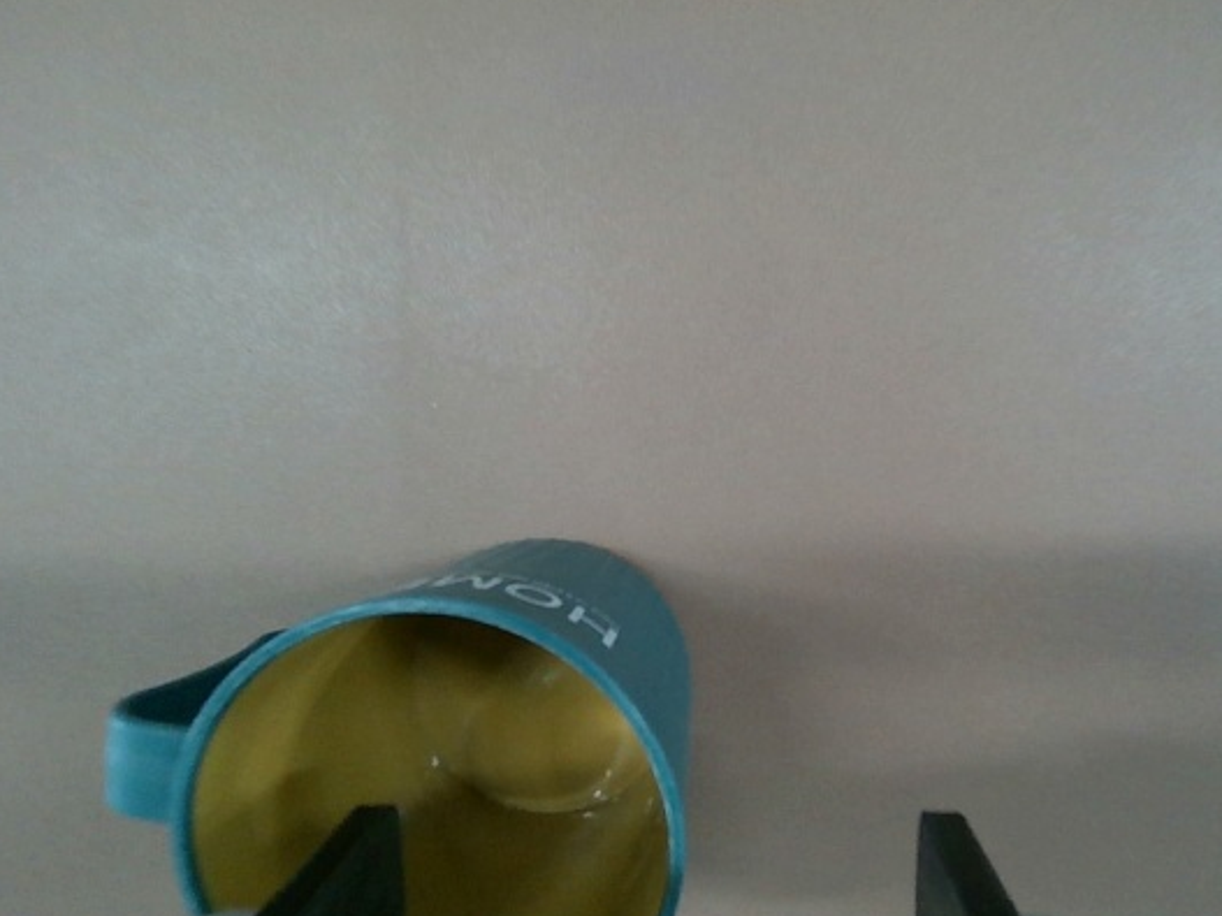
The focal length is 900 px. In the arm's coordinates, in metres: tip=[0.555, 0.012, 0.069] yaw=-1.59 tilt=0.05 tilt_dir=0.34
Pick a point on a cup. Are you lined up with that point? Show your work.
Cup: at (481, 805)
Spot straight below the gripper: (667, 833)
Gap right in the image ≈ -0.054 m
Gap up in the image ≈ -0.021 m, ignoring height (the point only appears above the landing spot because of the viewpoint)
Image right, in the arm's axes = (cos(yaw), sin(yaw)) = (cos(-1.59), sin(-1.59)) = (-0.019, -1.000)
Image up, in the arm's axes = (-sin(yaw), cos(yaw)) = (1.000, -0.019)
Move = gap right × image right + gap up × image up = -0.054 × (-0.019, -1.000) + (-0.021) × (1.000, -0.019) = (-0.020, 0.054) m
New position = tip + move = (0.555, 0.012) + (-0.020, 0.054) = (0.535, 0.066) m
Length of the move = √((-0.020)² + 0.054²) = 0.058 m
Lined up (within 0.02 m)? 0.058 ≥ 0.02, so no
